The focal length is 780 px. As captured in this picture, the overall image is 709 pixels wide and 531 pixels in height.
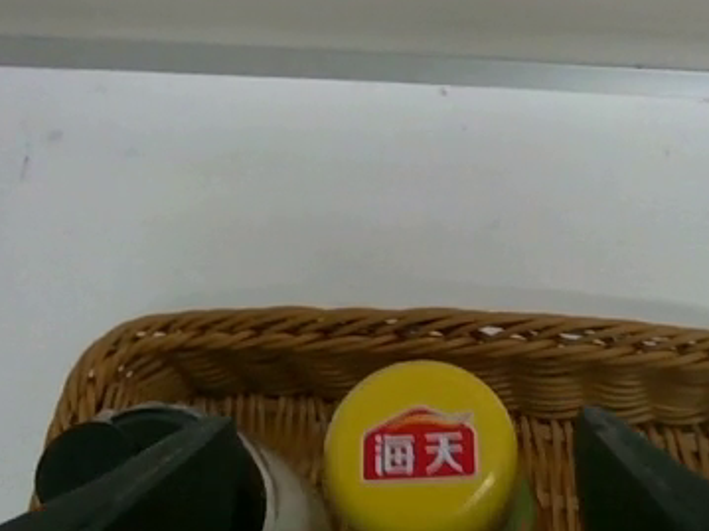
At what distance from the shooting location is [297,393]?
0.332m

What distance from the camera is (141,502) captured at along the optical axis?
3.96 inches

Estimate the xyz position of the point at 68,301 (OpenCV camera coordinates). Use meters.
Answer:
(-0.140, 0.018, 0.396)

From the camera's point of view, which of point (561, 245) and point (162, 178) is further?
point (162, 178)

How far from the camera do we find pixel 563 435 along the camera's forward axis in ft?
1.003

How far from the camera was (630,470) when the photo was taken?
10.1 cm

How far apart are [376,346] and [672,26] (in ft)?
0.777

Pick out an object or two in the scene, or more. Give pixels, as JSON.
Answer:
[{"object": "yellow-capped bottle", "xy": [423, 451]}]

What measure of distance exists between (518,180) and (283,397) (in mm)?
154

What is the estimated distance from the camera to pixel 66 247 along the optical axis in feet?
1.347

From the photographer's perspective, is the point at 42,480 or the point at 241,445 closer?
the point at 42,480

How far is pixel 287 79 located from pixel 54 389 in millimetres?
200

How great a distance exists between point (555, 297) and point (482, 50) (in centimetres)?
15.1

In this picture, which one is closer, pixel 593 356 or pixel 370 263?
pixel 593 356

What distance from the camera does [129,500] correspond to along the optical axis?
10.0cm

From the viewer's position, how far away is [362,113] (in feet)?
1.358

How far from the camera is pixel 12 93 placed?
46.9 centimetres

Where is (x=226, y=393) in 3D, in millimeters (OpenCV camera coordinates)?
(-54, 55, 336)
